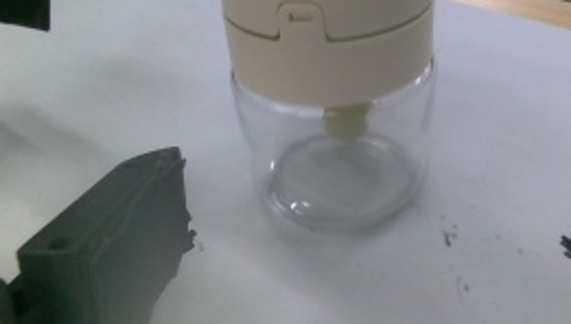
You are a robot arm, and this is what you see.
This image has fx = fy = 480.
point 561,191 depth value: 8.3 inches
shallower of point 55,101 and point 478,163: Point 478,163
point 440,20 distance from point 478,163: 6.6 inches
more remote of point 414,265 and point 440,20: Point 440,20
